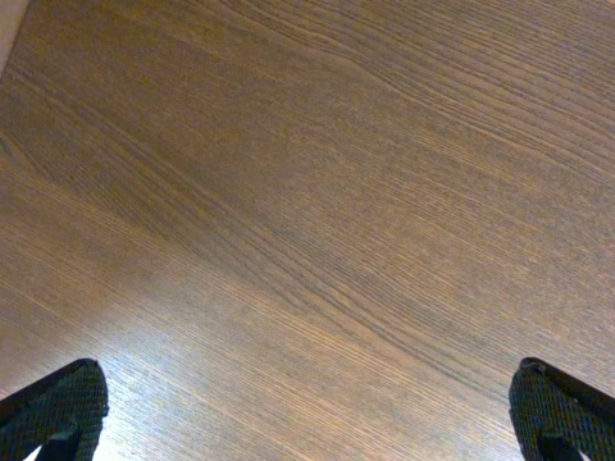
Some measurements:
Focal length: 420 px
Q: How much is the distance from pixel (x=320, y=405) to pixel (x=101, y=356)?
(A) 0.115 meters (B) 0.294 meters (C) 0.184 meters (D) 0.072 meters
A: (C) 0.184 meters
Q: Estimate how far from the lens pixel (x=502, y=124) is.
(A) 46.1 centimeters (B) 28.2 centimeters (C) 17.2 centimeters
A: (B) 28.2 centimeters
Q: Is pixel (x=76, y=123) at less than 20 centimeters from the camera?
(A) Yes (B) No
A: (B) No
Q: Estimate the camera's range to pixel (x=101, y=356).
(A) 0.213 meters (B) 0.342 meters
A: (B) 0.342 meters
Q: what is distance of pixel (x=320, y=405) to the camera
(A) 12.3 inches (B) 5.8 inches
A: (A) 12.3 inches
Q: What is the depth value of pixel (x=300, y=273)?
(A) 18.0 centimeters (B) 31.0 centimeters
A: (B) 31.0 centimeters
